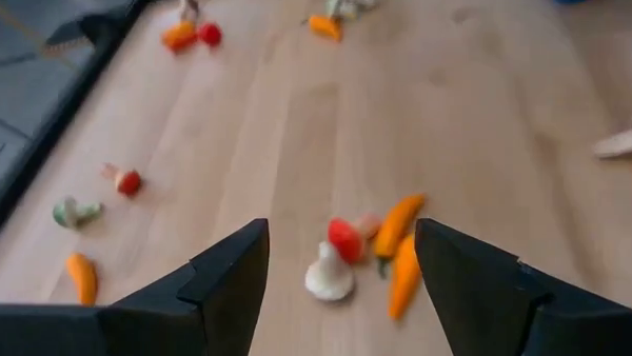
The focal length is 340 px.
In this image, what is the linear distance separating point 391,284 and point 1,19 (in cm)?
528.3

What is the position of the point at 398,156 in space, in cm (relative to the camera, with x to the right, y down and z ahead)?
(6.1, -1.6, 25.5)

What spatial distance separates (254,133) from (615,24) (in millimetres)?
304

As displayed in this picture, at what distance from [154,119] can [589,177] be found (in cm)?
39.1

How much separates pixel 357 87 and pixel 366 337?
208 mm

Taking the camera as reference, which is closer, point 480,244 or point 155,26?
point 480,244

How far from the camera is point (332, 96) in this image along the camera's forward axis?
313 mm

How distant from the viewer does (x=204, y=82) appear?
389mm

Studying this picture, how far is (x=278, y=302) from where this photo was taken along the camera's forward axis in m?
0.219

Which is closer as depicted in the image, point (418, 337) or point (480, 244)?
point (480, 244)

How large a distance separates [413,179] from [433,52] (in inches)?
5.41

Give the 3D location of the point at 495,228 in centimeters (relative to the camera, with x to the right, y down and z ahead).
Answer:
(10.8, 3.0, 20.6)

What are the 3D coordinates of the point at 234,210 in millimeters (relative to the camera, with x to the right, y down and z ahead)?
(-65, 26, 273)

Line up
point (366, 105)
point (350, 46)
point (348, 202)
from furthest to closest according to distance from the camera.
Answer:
point (350, 46) → point (366, 105) → point (348, 202)

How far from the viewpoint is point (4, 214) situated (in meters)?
0.351

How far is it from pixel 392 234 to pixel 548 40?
0.213 meters

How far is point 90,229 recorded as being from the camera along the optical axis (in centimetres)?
30.9

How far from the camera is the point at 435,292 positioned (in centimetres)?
9.5

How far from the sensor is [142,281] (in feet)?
0.851

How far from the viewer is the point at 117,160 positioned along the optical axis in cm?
35.5

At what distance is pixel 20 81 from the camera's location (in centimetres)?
265.9

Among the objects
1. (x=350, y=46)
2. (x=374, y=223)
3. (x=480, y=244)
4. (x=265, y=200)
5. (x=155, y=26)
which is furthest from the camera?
(x=155, y=26)

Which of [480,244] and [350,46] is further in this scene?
[350,46]
